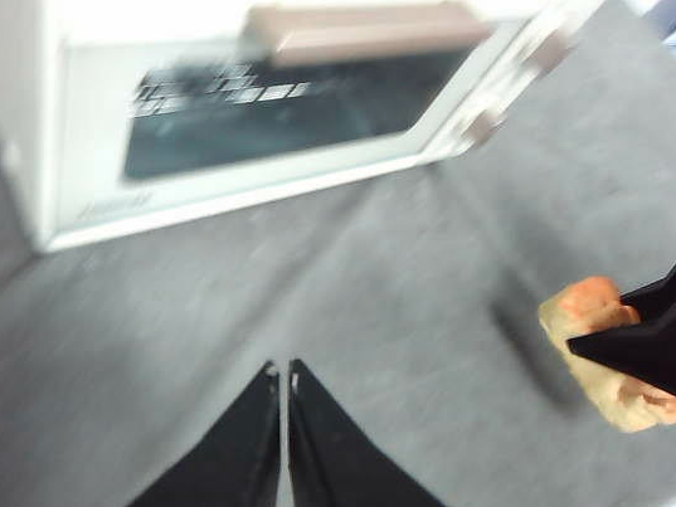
the beige bar handle seen at (298, 35) how wide
Give it in inches. Leave out the unit. 0.9
